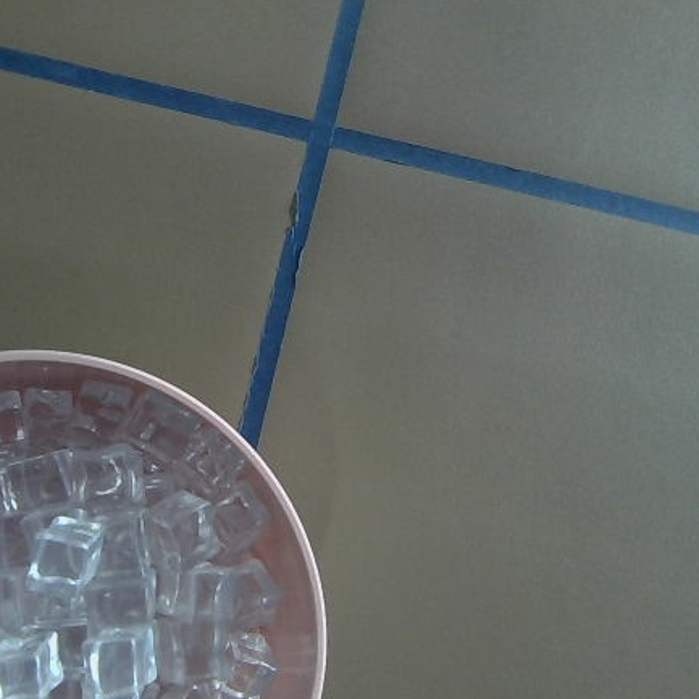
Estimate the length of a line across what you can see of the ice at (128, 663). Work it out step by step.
True span: about 2.7 cm
Opposite edges: (88, 667), (154, 661)
Span in the image = sqrt((154 - 88)^2 + (667 - 661)^2) = 66 px
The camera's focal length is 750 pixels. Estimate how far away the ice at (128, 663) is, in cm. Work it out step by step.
Distance from the camera = focal length * true span / span in the image = 750 * 2.7 / 66 = 30.7 cm
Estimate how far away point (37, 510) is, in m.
0.298
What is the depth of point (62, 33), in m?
0.344
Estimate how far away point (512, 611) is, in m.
0.358
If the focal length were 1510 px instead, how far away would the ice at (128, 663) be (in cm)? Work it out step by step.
Distance from the camera = focal length * true span / span in the image = 1510 * 2.7 / 66 = 61.8 cm
